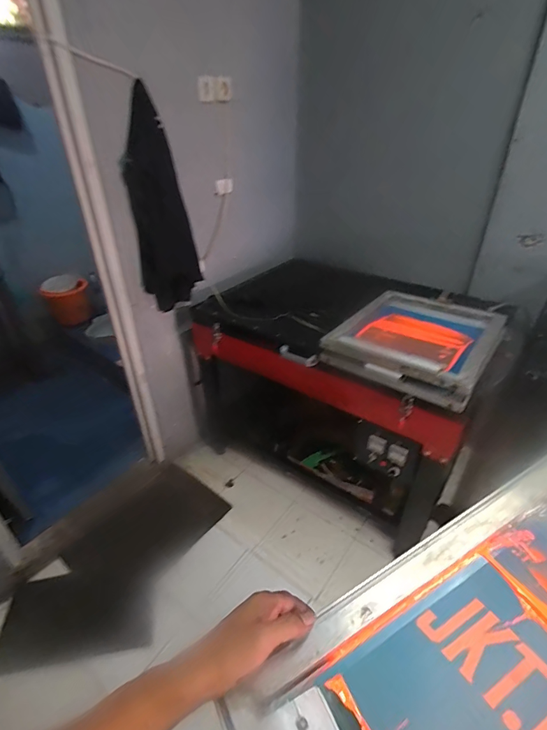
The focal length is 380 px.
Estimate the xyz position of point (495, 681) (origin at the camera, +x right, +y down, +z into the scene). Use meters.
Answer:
(0.213, 0.305, 0.366)

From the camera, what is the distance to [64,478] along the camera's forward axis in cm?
164.5

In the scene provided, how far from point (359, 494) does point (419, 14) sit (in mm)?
1823

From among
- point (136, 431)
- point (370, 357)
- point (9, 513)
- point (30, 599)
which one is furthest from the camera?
point (136, 431)

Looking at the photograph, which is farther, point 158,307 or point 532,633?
point 158,307

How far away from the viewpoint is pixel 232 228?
1.675 metres

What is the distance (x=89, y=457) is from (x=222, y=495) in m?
0.642

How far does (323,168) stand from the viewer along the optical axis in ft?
5.552

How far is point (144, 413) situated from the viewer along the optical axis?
5.715 ft

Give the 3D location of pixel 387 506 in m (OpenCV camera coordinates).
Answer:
(0.461, 0.569, 1.532)

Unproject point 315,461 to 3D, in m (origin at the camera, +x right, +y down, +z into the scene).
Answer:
(0.199, 0.453, 1.785)

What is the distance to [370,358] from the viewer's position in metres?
1.056

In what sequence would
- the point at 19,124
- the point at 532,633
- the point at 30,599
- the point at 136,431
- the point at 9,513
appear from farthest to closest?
1. the point at 19,124
2. the point at 136,431
3. the point at 9,513
4. the point at 30,599
5. the point at 532,633

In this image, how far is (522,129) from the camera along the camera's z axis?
1297 mm

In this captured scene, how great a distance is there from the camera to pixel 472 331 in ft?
3.916

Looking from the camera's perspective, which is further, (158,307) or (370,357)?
(158,307)

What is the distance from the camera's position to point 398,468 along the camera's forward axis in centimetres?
119.9

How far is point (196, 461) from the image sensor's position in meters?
1.785

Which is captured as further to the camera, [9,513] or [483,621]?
[9,513]

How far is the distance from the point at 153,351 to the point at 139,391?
190mm

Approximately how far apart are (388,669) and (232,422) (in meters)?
1.495

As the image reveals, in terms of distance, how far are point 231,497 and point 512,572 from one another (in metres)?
1.373

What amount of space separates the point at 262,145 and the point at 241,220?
314 mm
